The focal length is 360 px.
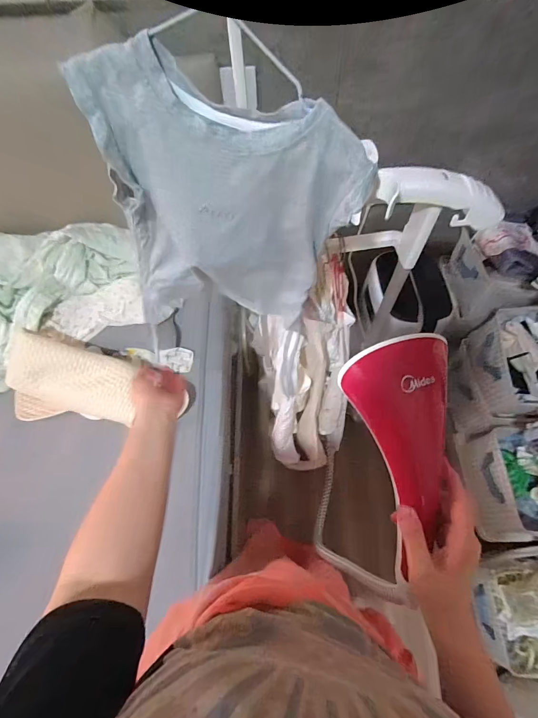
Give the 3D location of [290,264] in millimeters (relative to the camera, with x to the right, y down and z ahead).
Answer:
(32, -138, 523)

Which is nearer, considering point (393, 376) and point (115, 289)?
point (393, 376)

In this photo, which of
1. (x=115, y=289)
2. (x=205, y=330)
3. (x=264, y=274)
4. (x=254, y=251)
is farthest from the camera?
(x=205, y=330)

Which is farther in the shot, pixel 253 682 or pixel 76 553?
pixel 76 553

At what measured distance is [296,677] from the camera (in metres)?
0.27

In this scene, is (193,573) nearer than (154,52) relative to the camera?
No

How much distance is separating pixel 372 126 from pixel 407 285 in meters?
0.47

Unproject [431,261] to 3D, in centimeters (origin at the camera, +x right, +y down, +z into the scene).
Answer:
(53.7, -32.3, 117.9)

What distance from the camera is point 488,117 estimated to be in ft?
3.45

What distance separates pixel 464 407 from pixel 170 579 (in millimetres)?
1010

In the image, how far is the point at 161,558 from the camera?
0.83 meters

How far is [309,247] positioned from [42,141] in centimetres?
130.2

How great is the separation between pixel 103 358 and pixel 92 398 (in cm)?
11.3

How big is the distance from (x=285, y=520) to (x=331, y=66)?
4.806 ft

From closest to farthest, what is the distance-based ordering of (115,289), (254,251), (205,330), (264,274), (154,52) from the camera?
(154,52) → (254,251) → (264,274) → (115,289) → (205,330)

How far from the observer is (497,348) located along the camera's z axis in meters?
1.00

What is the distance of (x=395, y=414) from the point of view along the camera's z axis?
38.6cm

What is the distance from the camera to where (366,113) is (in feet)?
3.06

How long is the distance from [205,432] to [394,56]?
3.449 feet

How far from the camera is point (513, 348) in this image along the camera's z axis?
3.283ft

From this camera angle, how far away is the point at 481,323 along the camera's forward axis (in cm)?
113.7

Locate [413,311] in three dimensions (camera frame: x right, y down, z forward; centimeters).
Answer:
(47.3, -15.6, 116.4)

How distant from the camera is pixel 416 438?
0.38m
